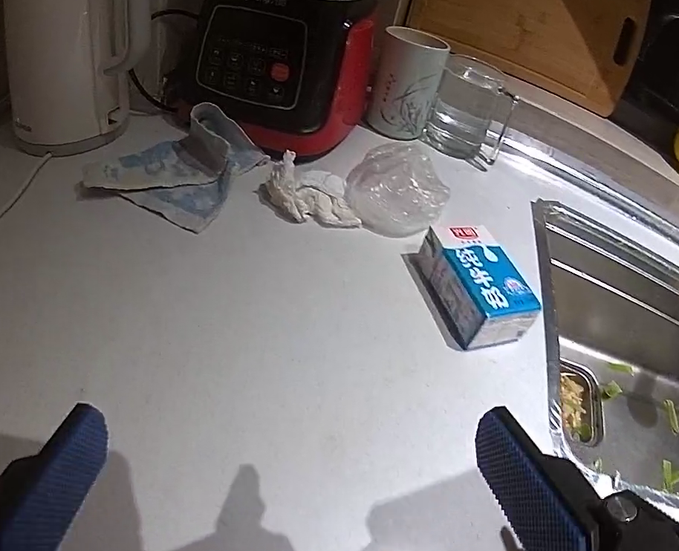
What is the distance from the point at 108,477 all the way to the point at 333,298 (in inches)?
8.50

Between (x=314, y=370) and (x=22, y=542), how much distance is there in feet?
0.85

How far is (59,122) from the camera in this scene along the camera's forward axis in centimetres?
40.2

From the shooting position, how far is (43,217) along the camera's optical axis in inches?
14.06

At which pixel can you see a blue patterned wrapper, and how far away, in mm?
(171, 173), 429 mm

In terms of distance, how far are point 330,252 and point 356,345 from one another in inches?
4.00

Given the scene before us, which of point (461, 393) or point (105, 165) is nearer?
point (461, 393)

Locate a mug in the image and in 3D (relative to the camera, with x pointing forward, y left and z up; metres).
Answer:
(407, 80), at (0.530, -0.088, 0.241)

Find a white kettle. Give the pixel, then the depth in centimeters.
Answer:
(69, 36), 34.8 centimeters

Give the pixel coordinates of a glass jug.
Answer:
[469, 114]

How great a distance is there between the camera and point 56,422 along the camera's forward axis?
237 millimetres

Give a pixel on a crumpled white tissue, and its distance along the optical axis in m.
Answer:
[308,197], 0.426 m

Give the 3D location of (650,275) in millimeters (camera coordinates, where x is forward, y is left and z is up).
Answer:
(583, -478, 5)

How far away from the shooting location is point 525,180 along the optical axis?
609 millimetres

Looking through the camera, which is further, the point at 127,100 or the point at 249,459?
the point at 127,100

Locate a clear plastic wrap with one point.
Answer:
(397,187)

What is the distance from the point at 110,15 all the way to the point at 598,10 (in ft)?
2.37

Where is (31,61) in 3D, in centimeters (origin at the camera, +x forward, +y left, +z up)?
(35.1, 30.5, 22.4)

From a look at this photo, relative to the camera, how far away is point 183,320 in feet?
1.04

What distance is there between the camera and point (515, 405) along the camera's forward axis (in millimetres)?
331

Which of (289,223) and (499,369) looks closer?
(499,369)

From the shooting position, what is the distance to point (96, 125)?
1.407 feet

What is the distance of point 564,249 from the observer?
23.64 inches
